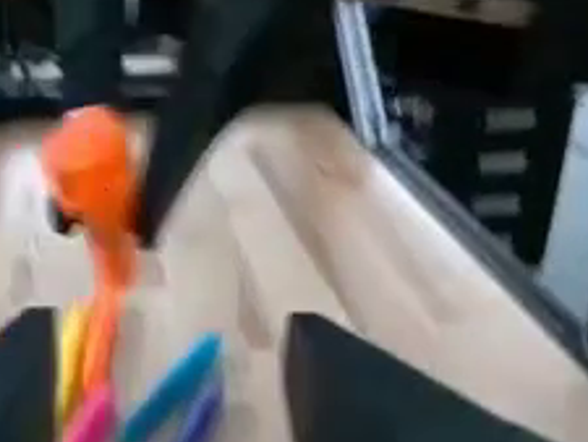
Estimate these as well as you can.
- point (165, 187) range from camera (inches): 6.8
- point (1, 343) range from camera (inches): 3.5
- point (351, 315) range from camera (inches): 18.8
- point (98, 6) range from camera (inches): 7.3
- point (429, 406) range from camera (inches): 3.3
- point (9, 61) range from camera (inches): 30.4
